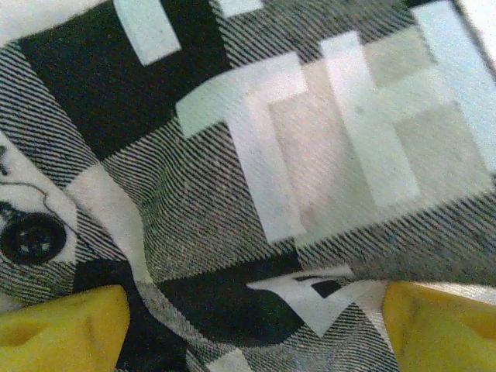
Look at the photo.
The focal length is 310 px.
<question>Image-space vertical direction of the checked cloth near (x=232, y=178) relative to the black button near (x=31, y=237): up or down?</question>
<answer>up</answer>
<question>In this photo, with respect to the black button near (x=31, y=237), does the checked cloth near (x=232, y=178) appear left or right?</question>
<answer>right</answer>
